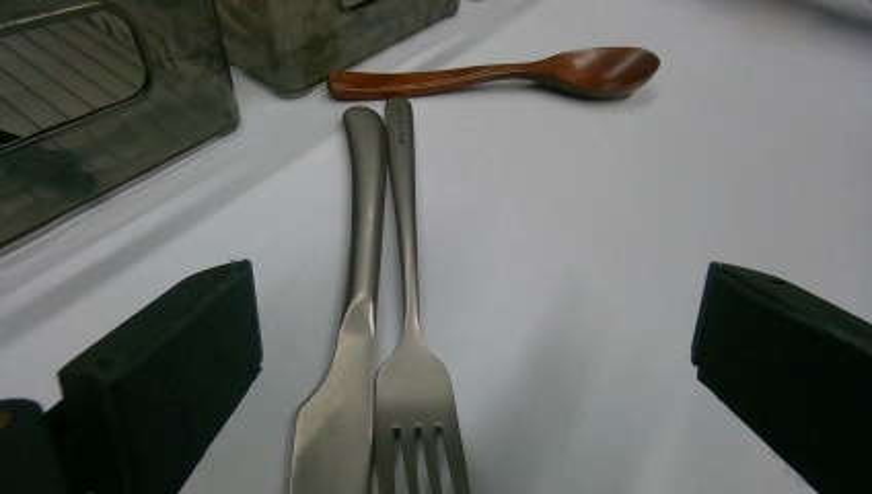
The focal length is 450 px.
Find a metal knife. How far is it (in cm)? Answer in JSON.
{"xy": [350, 340], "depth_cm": 13.9}
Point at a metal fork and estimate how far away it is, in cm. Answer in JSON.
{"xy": [410, 361], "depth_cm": 14.0}
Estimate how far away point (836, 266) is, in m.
0.193
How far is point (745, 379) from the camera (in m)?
0.076
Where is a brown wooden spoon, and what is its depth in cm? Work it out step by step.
Position in the image: (494, 73)
Edges: (332, 75), (654, 72)
Size in pixels = sqrt((654 - 332)^2 + (75 - 72)^2) = 322 px
Physical size: about 17.4 cm
Distance = focal length * physical size / size in pixels = 450 * 17.4 / 322 = 24.3 cm
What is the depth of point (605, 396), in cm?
14.2
